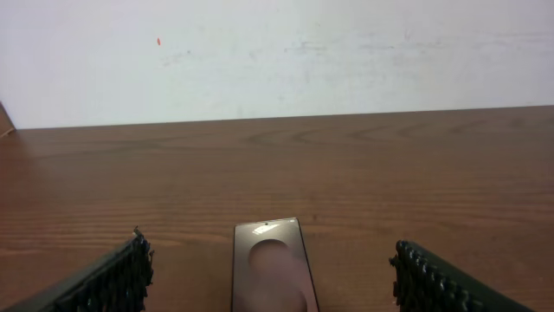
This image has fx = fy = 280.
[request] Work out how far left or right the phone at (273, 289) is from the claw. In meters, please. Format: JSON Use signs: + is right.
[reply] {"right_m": -0.005}
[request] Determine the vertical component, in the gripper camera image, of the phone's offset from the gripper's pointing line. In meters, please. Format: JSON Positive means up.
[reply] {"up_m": -0.160}
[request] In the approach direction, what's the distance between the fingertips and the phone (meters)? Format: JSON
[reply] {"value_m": 0.115}
